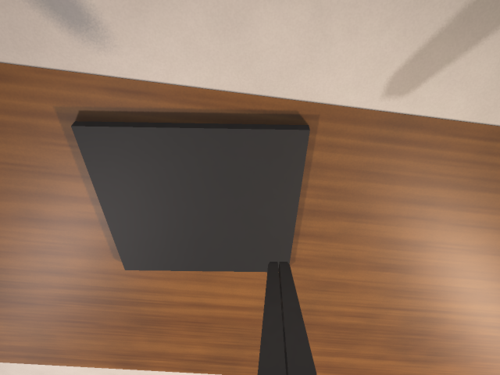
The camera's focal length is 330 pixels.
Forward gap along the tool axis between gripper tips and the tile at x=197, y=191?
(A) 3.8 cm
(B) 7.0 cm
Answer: A
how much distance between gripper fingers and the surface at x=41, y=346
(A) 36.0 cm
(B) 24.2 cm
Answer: B
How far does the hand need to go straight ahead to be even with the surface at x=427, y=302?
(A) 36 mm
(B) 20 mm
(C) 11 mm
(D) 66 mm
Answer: A
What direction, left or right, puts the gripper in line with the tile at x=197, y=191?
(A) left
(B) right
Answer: A
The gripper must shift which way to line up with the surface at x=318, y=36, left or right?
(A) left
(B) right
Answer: B
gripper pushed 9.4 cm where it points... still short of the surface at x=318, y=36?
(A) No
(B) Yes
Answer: A
